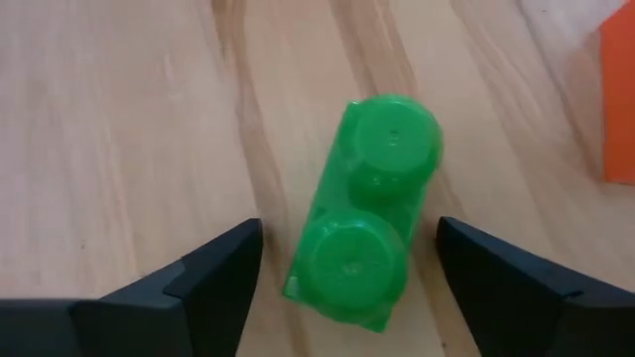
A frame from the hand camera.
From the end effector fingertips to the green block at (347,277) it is 3.2 cm.
